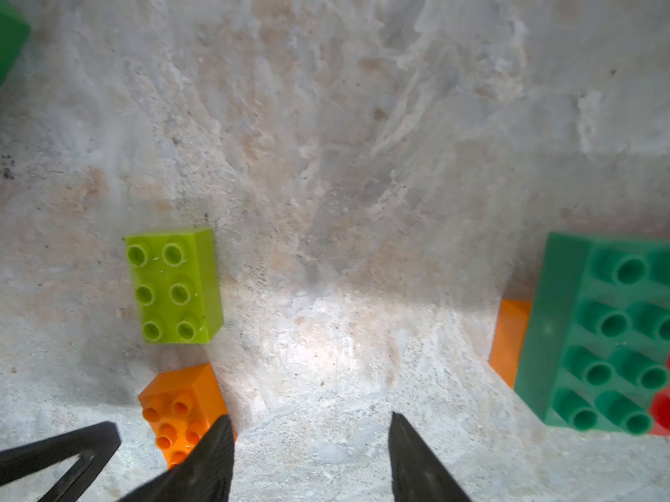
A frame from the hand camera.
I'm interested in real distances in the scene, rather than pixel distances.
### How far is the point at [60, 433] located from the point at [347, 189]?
The point at [60, 433] and the point at [347, 189] are 22.4 centimeters apart.

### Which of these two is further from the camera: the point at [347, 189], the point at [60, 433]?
As for the point at [347, 189] and the point at [60, 433], the farther away is the point at [60, 433].

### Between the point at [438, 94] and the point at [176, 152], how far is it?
The point at [438, 94] lies at a distance from the point at [176, 152] of about 11.7 centimeters.

